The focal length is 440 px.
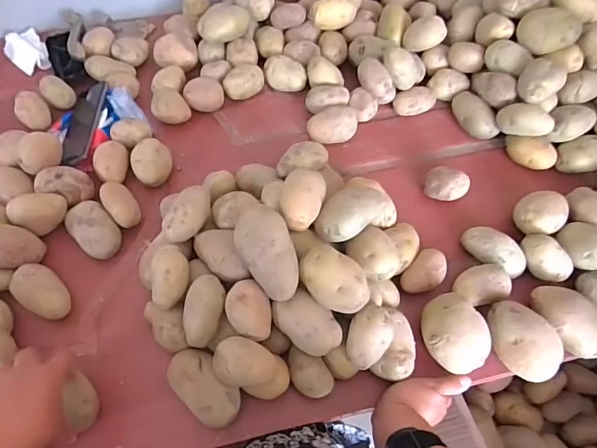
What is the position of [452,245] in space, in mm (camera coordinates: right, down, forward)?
(217, 32, 629)

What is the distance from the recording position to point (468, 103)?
726mm

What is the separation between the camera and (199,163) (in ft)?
2.273

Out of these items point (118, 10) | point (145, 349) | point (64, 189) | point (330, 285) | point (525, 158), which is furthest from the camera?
point (118, 10)

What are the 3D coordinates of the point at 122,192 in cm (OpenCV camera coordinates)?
(-24.4, -4.2, 61.0)

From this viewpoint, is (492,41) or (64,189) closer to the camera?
(64,189)

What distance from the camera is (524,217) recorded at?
613 mm

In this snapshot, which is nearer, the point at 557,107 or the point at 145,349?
the point at 145,349

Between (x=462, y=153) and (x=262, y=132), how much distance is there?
1.047 ft

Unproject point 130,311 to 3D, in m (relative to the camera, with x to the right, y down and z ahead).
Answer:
(-0.219, 0.115, 0.566)

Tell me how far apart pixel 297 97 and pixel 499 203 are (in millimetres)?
361

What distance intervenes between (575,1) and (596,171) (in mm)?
249

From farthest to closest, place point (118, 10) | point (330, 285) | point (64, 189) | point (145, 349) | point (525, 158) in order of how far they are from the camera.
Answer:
point (118, 10) > point (525, 158) > point (64, 189) > point (145, 349) > point (330, 285)

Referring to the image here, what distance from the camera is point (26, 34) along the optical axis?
31.40 inches

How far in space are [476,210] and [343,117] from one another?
0.241 meters

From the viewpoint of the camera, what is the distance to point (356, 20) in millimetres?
794

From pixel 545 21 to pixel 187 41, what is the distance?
548 mm

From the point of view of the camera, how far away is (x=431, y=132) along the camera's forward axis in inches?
28.85

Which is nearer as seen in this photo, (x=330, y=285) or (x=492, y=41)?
(x=330, y=285)

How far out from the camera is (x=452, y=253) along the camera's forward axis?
0.622 meters

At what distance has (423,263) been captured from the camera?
0.581 m

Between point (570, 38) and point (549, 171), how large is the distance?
18.6cm

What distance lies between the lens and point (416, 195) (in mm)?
671
